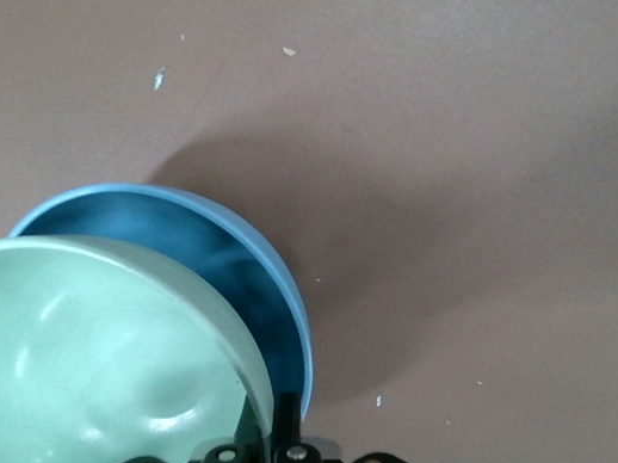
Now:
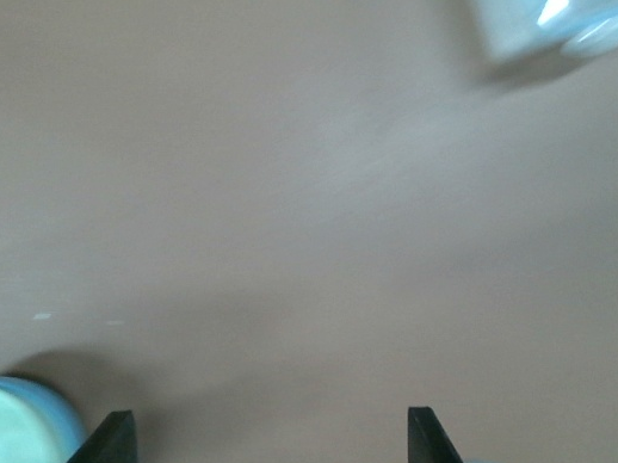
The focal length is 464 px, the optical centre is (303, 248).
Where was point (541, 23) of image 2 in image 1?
out of view
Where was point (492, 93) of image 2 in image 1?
out of view
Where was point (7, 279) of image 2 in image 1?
[76, 34]
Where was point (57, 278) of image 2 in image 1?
[156, 4]
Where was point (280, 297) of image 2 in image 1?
out of view
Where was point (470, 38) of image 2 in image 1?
out of view
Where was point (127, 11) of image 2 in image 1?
out of view
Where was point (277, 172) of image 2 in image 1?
out of view
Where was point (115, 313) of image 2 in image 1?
[276, 42]
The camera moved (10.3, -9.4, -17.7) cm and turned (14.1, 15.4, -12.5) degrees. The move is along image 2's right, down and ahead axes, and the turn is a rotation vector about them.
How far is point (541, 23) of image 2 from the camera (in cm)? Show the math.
Same point in image 1: out of view, so can't triangulate
Depth by eye ≈ 32.7 cm
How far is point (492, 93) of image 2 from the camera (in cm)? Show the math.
Same point in image 1: out of view, so can't triangulate
Depth by eye ≈ 38.0 cm
